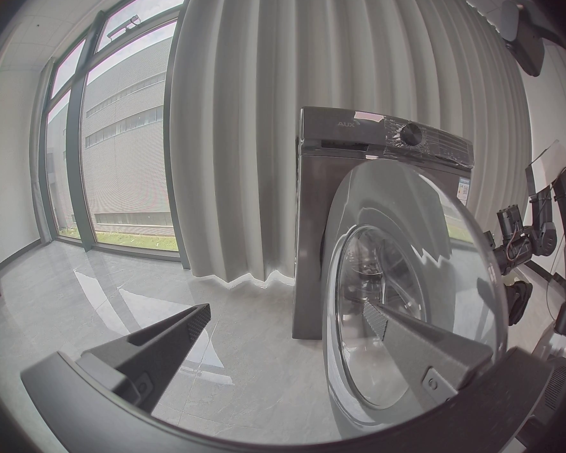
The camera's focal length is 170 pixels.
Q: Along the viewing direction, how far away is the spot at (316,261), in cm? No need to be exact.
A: 49 cm
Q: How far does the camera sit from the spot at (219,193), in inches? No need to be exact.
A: 31 in
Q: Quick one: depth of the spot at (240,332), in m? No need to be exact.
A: 0.67 m
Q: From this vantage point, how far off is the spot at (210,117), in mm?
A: 665 mm
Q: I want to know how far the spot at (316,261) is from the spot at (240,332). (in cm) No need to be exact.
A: 51 cm
